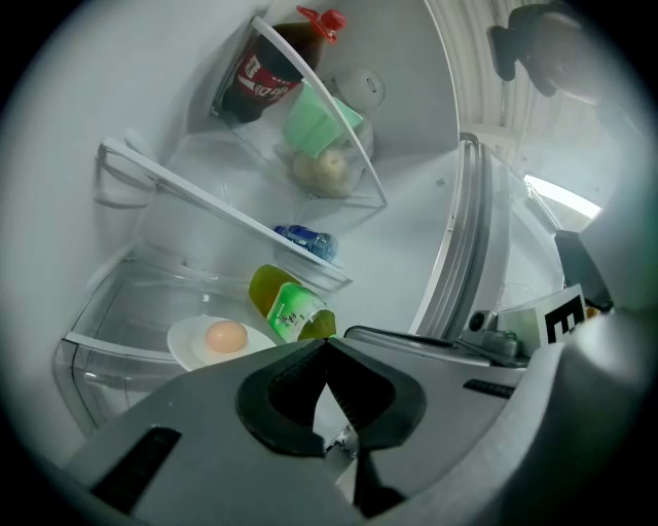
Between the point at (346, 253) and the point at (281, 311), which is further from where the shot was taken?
The point at (346, 253).
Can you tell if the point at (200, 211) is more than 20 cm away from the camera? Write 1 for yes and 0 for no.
1
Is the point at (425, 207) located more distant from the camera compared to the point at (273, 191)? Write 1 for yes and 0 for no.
0
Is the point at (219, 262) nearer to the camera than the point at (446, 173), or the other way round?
The point at (446, 173).
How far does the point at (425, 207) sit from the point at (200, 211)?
Around 50.3 cm.
